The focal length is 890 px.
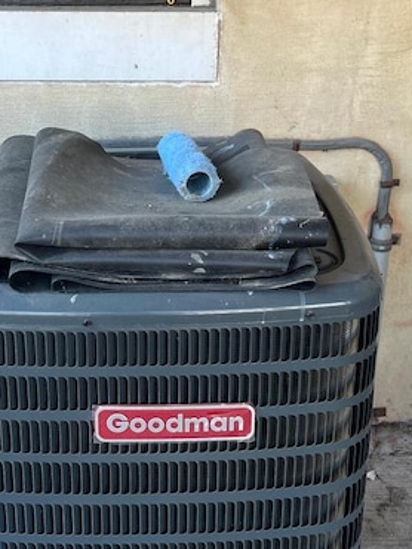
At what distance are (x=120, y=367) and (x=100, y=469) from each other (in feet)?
0.68

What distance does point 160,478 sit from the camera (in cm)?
161

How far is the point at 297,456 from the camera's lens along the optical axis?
1.64 metres

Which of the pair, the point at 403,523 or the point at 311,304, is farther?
the point at 403,523

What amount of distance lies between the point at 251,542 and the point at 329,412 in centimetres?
30

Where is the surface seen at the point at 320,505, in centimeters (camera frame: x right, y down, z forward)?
(21, 42, 170)

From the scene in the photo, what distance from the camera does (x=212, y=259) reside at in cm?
152

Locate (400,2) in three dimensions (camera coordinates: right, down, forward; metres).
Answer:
(0.59, -0.83, 2.73)

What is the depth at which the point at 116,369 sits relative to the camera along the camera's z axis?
1.52 metres

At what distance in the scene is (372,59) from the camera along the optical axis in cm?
279

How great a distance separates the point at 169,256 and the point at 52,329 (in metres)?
0.23

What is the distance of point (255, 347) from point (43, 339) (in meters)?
0.36

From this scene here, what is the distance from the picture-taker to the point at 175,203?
1.61m

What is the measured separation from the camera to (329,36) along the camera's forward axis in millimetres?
2739

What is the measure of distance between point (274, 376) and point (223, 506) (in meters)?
0.27

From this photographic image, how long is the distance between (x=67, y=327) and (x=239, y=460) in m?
0.40

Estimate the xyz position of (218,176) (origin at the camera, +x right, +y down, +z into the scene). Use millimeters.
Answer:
(23, -189, 1716)

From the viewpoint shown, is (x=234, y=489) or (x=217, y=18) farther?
(x=217, y=18)

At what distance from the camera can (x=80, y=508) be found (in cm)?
162

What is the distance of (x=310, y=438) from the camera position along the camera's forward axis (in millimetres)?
1631
